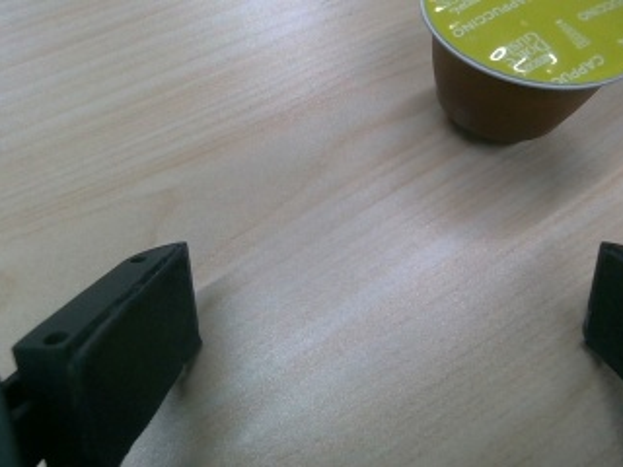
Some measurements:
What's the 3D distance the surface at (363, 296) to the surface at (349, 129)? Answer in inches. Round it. around 2 inches
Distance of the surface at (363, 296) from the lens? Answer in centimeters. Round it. around 11 centimeters
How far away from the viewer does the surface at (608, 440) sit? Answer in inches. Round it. around 3 inches
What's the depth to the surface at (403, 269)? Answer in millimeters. around 108 millimeters
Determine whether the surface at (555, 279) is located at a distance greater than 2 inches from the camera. yes
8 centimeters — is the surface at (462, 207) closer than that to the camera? no
